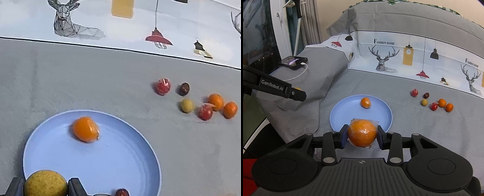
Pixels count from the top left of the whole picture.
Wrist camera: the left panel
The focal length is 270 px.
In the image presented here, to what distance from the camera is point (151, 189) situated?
0.370 meters

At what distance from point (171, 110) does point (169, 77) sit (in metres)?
0.103

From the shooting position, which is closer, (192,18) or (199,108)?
(199,108)

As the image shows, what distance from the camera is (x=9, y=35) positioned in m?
0.550

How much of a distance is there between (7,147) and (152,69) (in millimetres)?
376

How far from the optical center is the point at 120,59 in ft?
1.971

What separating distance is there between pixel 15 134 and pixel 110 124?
0.498ft

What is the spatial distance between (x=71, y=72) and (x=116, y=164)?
0.215 metres

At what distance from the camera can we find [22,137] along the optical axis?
380mm

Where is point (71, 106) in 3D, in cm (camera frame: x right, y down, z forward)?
(-8.5, 1.5, 45.9)

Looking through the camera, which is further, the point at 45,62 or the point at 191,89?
the point at 191,89

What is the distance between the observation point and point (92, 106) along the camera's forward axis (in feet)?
1.556

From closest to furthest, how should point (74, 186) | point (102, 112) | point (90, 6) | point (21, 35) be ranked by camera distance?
point (74, 186)
point (102, 112)
point (21, 35)
point (90, 6)

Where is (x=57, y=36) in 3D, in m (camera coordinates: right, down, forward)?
(-0.141, -0.142, 0.595)

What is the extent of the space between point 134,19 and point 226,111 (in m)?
0.336

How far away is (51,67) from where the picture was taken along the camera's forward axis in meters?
0.516

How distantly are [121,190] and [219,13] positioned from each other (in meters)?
0.655

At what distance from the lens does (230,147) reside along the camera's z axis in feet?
1.665

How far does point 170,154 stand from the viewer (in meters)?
0.449

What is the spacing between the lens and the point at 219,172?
17.75 inches

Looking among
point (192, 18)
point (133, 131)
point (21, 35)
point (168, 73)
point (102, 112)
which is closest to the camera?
point (133, 131)

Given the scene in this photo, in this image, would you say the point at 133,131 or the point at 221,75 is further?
the point at 221,75

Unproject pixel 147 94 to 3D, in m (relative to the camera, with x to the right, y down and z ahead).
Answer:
(0.055, -0.008, 0.544)
